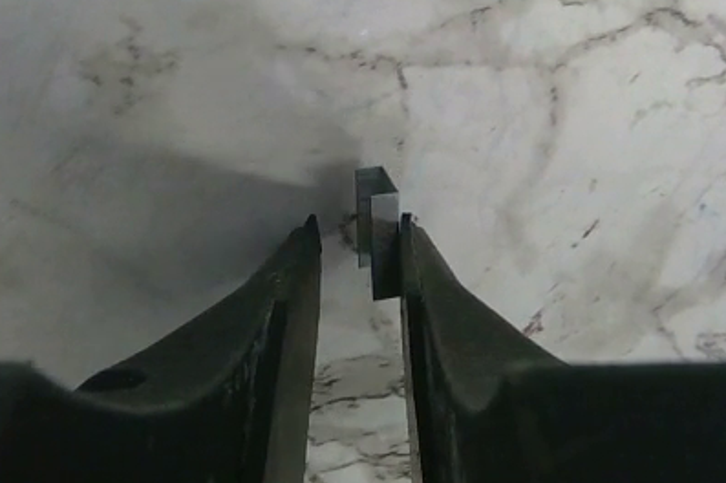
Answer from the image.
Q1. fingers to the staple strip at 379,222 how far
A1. 0.8 centimetres

